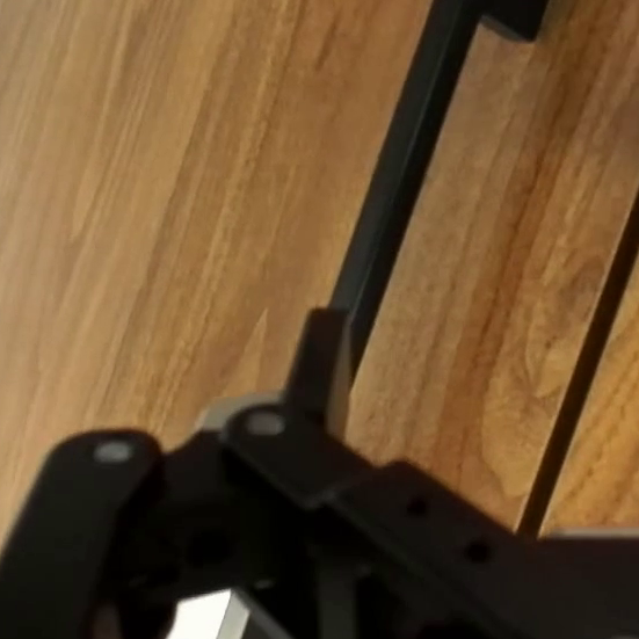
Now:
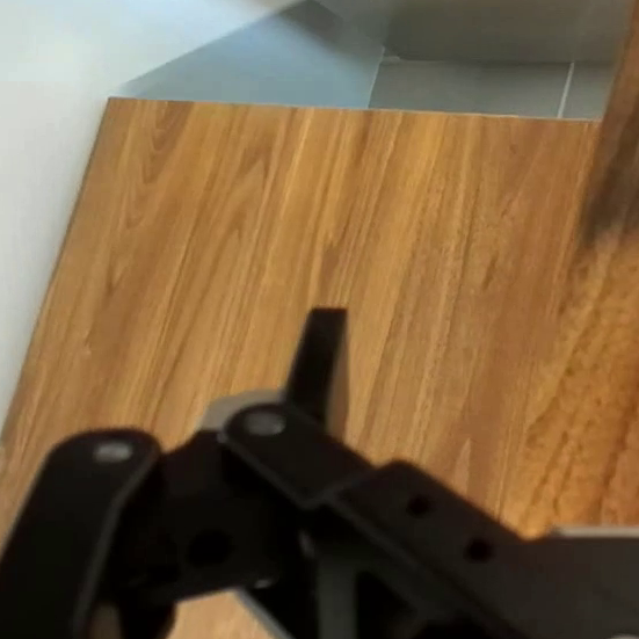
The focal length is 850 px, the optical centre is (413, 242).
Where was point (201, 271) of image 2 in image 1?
[4, 58]
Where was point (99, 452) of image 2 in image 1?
on the gripper
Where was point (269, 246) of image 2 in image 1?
[76, 18]
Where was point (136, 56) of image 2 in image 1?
out of view
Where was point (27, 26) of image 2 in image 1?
out of view
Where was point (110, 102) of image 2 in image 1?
out of view
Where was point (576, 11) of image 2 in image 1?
out of view
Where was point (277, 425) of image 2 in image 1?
on the gripper
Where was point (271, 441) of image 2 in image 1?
on the gripper
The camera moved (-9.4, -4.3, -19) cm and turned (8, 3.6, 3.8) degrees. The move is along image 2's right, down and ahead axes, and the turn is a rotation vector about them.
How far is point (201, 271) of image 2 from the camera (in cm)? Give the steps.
Match in image 1: (4, 58)
Lens distortion: small
Without the rotation = (4, 58) rotated by (-8, -3.6, -3.8) degrees = (-63, 205)
Shift in x = -63 - 201 = -264 px
Pixels from centre = -63 - 413 = -476 px
Depth = (focal length * move right - pixels from centre * move ahead) / shift = (850 * (-9.4) - (-476) * (-19)) / (-264) = (-7990 - 9044) / (-264) = -17034 / (-264) = 64.5 cm
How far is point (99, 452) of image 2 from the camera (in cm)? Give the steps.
Match in image 1: it moves with the camera, so can't triangulate
Estimated depth ≈ 10.5 cm
